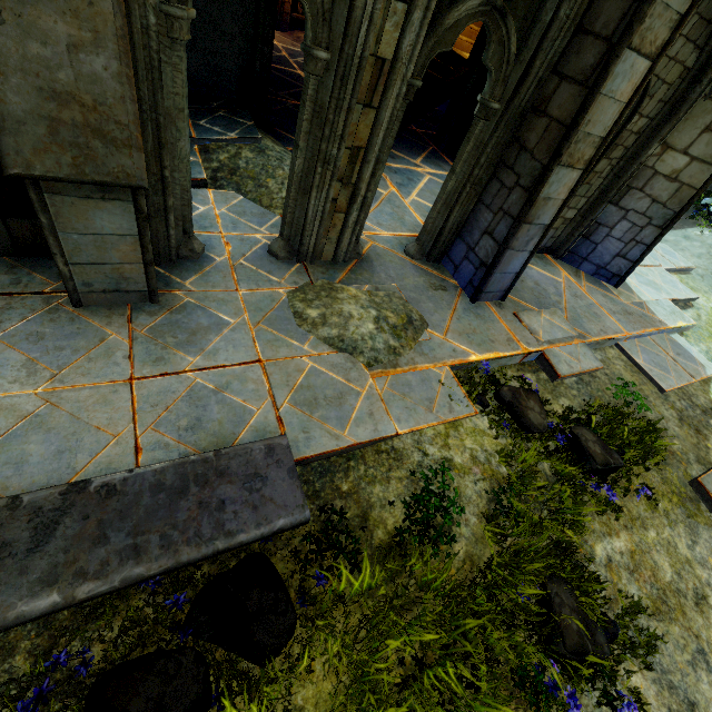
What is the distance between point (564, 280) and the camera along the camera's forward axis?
6.91m

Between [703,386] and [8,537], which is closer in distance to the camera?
[8,537]

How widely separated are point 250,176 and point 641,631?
7.29m

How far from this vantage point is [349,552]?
9.32ft

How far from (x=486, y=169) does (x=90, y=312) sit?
491cm

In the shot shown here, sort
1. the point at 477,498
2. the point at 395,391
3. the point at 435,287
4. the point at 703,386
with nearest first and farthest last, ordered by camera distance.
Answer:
the point at 477,498 → the point at 395,391 → the point at 435,287 → the point at 703,386

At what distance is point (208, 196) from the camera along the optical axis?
16.9ft

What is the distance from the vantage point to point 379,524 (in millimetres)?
3061

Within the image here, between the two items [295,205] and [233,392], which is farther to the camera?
[295,205]

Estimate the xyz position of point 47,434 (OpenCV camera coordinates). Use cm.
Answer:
(-226, 57, 261)

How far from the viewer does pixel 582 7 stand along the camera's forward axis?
11.6ft

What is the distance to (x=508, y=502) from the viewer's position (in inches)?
136

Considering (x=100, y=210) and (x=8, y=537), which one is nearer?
(x=8, y=537)

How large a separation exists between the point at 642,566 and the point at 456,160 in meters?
5.21

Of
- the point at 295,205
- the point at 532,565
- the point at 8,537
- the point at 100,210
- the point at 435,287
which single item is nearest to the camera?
the point at 8,537

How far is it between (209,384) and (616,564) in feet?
14.8

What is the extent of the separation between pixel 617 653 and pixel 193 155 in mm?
7822

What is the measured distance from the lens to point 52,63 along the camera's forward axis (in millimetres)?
2201

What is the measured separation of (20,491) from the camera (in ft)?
7.72

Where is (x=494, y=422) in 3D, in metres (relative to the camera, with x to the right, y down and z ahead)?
(1.59, 0.76, 4.08)

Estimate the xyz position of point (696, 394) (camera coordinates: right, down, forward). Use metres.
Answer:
(5.86, 0.66, 6.12)

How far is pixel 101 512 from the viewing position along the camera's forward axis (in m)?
2.33

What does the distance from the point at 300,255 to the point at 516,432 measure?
136 inches
